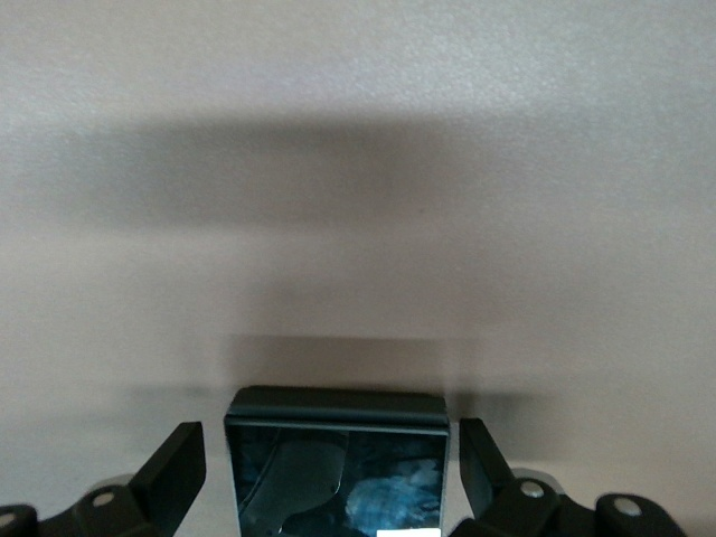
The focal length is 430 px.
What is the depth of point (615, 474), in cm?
15.0
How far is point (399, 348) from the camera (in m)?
0.14
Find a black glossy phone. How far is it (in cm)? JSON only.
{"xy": [336, 470], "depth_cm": 13.9}
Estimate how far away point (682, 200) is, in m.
0.12
